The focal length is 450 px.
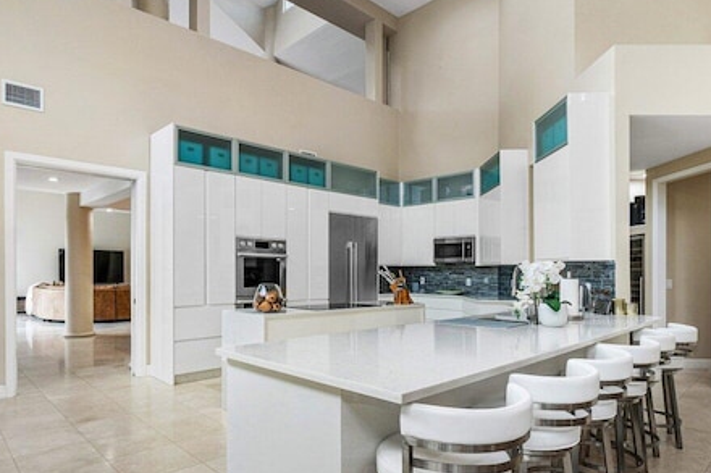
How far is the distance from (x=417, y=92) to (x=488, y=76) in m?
1.44

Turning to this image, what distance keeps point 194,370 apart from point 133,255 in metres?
1.51

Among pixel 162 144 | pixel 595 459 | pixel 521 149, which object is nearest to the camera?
pixel 595 459

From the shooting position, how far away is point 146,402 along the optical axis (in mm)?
3939

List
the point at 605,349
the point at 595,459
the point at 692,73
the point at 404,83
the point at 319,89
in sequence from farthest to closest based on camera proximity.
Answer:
1. the point at 404,83
2. the point at 319,89
3. the point at 692,73
4. the point at 595,459
5. the point at 605,349

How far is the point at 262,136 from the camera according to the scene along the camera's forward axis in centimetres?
623

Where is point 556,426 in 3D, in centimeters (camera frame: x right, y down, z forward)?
(77, 74, 172)

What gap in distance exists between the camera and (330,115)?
7203mm

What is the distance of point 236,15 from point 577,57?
6.75 m

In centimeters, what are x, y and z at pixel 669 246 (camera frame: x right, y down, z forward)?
(410, 15, 610)

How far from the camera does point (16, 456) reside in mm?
2763

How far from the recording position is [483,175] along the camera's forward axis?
6364mm

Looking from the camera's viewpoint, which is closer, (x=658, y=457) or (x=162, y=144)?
(x=658, y=457)

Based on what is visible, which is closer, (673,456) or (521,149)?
(673,456)

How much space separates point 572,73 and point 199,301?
4533mm

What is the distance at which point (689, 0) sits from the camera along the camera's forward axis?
4.83 metres

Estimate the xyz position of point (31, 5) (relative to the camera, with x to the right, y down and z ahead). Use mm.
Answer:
(-3131, -2213, 4372)

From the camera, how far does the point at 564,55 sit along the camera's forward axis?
195 inches

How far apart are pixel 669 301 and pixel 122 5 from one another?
24.9 ft

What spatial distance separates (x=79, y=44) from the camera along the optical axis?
4.66 metres

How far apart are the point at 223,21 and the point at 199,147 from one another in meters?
5.20

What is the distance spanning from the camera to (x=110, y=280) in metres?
12.0

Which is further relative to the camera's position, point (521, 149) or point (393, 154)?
point (393, 154)
